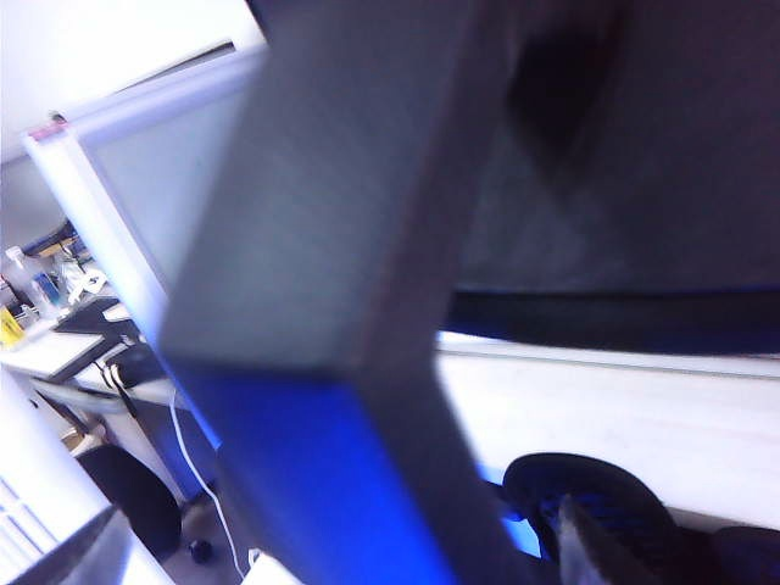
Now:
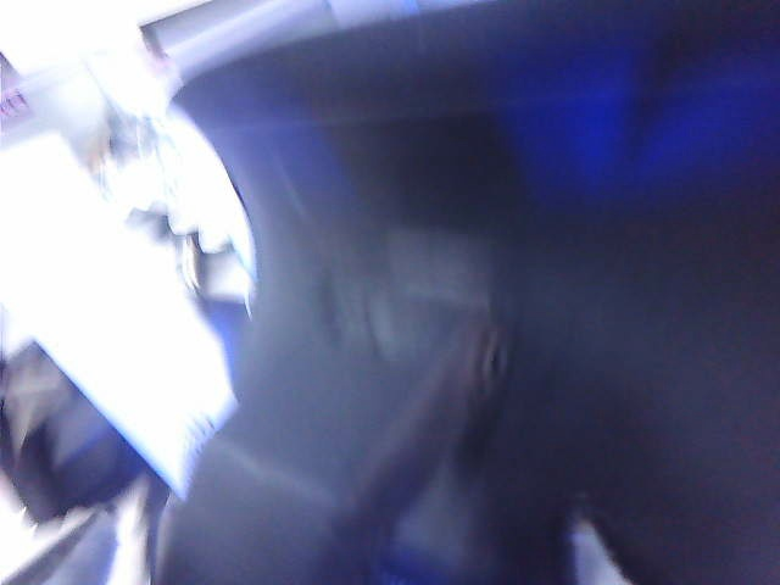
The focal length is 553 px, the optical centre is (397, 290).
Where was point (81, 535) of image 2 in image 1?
on the gripper
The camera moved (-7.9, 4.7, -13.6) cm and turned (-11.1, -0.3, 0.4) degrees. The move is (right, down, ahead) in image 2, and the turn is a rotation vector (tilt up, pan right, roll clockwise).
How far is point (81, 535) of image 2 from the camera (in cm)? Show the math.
In image 1: it moves with the camera, so can't triangulate
Depth by eye ≈ 8.6 cm
